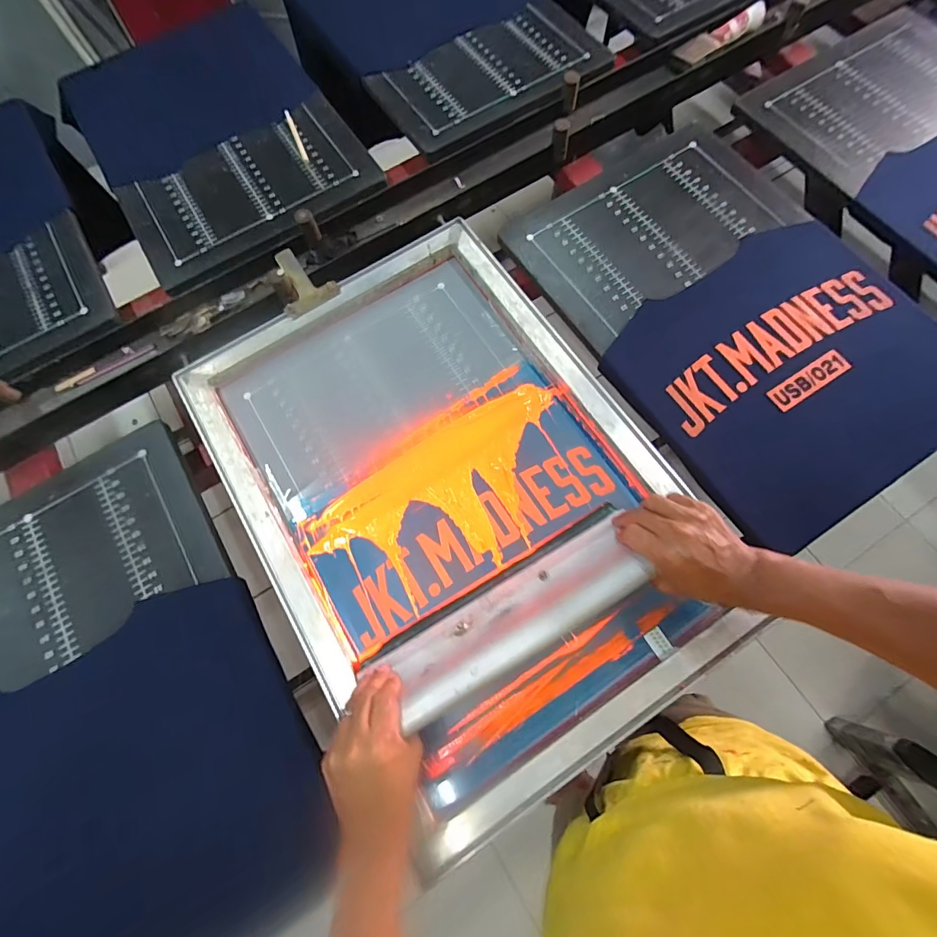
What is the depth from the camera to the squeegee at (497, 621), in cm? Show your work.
Edge pixels: (401, 728), (648, 564)
Real span across the view ≈ 30.3 cm
Apparent span = √((648 - 401)² + (728 - 564)²) = 296 px
Focal length ≈ 440 px
Distance = focal length · real span / apparent span = 440 · 30.3 / 296 = 45.0 cm
